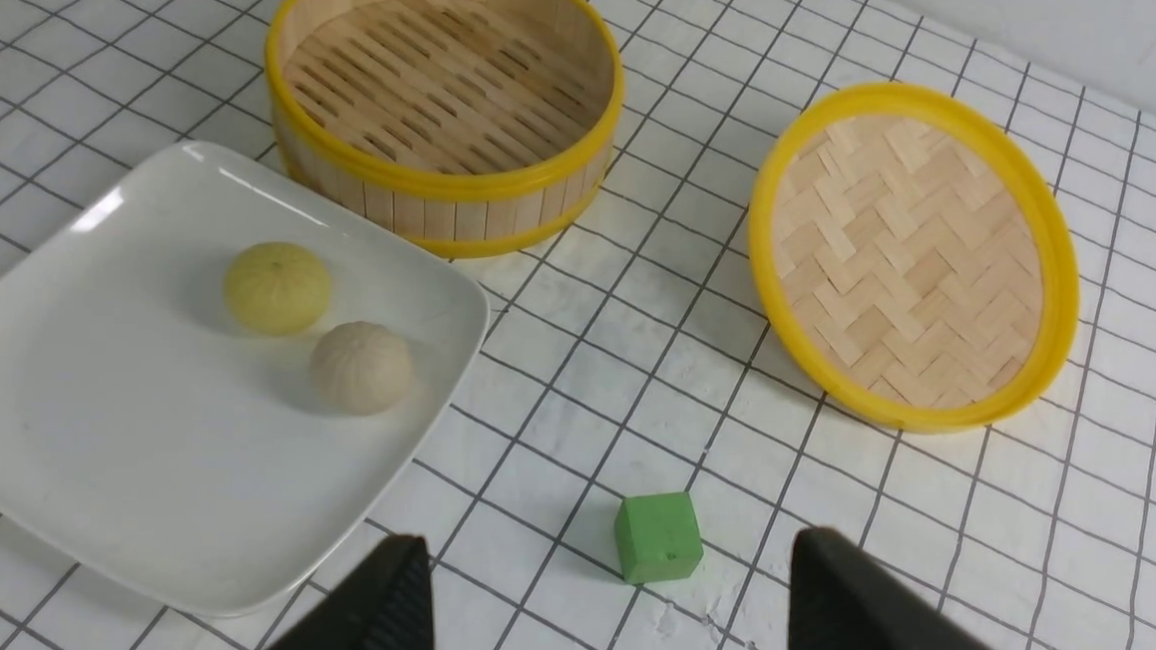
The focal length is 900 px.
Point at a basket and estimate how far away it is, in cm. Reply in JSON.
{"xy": [448, 87], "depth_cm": 61.5}
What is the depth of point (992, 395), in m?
0.556
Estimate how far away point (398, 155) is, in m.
0.571
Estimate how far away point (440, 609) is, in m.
0.445
